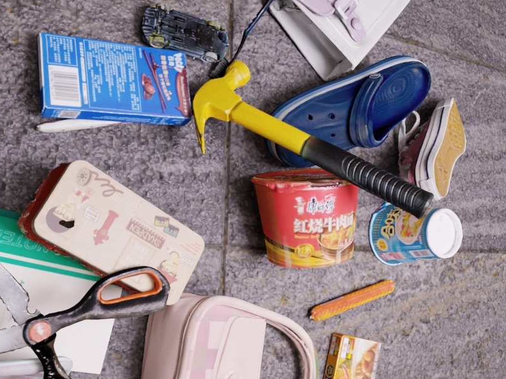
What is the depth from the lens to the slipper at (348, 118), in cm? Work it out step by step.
Opposite edges: (268, 148), (430, 83)
True size across the view ≈ 23.0 cm
Size in the image = √((430 - 268)² + (148 - 83)²) = 175 px
Focal length ≈ 570 px
Depth = focal length · true size / size in the image = 570 · 23.0 / 175 = 74.9 cm
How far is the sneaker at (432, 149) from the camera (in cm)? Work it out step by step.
Opposite edges: (439, 101), (439, 199)
True size across the view ≈ 15.0 cm
Size in the image = 199 - 101 = 98 px
Depth = focal length · true size / size in the image = 570 · 15.0 / 98 = 87.2 cm
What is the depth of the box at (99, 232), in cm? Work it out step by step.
Opposite edges: (38, 190), (193, 272)
True size across the view ≈ 18.4 cm
Size in the image = √((193 - 38)² + (272 - 190)²) = 175 px
Depth = focal length · true size / size in the image = 570 · 18.4 / 175 = 59.9 cm
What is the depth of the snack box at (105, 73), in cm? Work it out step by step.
Opposite edges: (39, 75), (189, 85)
True size across the view ≈ 16.4 cm
Size in the image = √((189 - 39)² + (85 - 75)²) = 150 px
Depth = focal length · true size / size in the image = 570 · 16.4 / 150 = 62.3 cm
